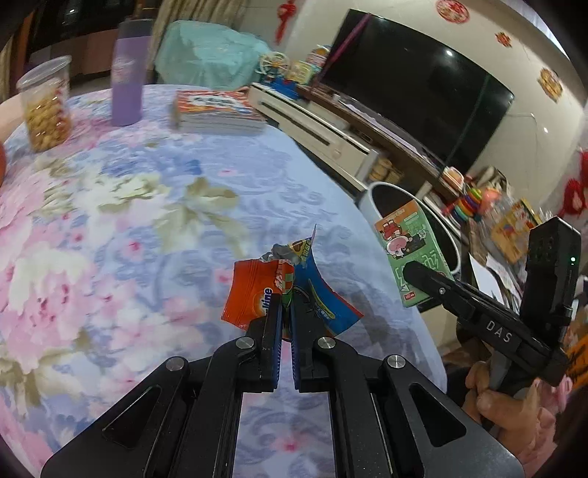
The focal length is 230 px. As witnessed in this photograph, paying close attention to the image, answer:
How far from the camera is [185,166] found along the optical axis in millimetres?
259

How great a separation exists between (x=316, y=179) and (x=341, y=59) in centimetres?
144.8

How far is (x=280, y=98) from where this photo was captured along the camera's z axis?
1.434 metres

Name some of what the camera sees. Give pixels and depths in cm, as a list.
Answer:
- crumpled orange-and-blue foil snack wrapper [257, 294]: 11.8 cm
- floral tablecloth [129, 221]: 17.8 cm

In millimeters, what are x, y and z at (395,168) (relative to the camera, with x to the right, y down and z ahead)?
(682, -445, 1206)

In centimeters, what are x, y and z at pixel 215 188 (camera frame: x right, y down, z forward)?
(-7.6, -6.0, 24.6)

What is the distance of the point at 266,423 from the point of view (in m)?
0.116

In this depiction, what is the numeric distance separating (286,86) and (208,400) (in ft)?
6.134

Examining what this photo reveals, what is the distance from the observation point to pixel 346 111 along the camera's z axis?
1189mm

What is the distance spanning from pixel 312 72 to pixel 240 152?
157.4 centimetres

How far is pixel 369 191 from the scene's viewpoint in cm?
32.0

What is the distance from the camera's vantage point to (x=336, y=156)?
133.0 centimetres

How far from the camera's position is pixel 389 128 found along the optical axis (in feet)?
3.849

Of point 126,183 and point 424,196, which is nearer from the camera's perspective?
point 126,183

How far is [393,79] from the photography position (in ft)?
3.326

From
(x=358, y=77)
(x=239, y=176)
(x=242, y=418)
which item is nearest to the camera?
(x=242, y=418)

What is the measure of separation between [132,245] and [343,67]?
1.645 meters

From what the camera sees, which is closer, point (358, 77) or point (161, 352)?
point (161, 352)
